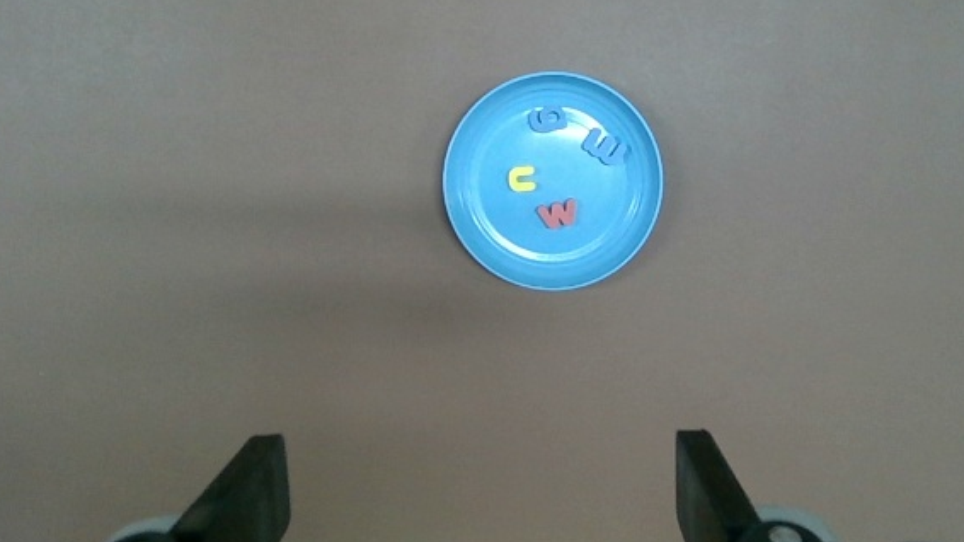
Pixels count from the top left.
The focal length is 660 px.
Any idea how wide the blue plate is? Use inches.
7.9
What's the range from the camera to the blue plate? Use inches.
24.1
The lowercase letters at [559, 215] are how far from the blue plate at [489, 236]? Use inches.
2.7
